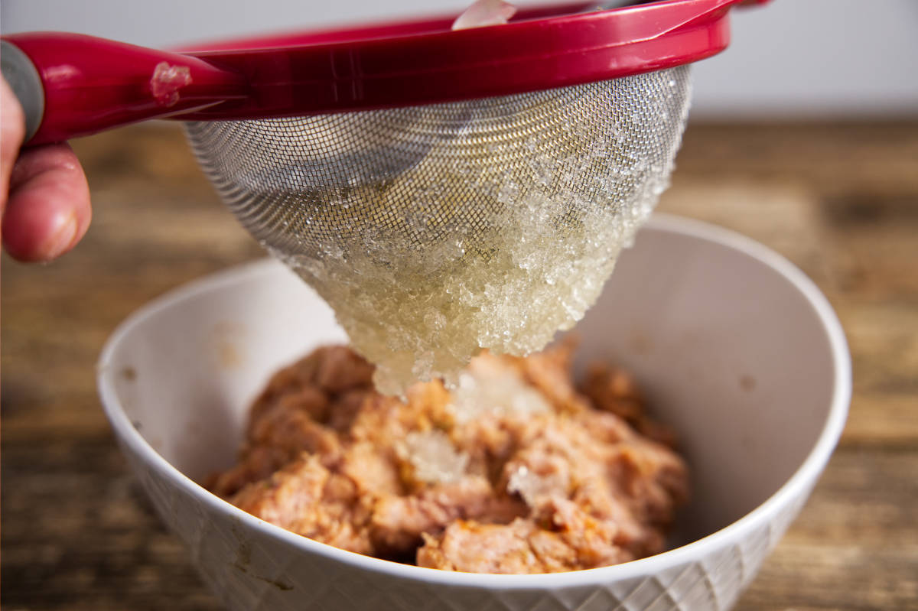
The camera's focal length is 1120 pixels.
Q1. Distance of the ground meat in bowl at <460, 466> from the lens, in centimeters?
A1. Somewhere near 33.4 centimeters.

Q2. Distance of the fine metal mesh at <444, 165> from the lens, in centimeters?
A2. Somewhere near 28.4 centimeters.

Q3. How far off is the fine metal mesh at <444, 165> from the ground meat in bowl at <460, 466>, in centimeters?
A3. About 9.8 centimeters.

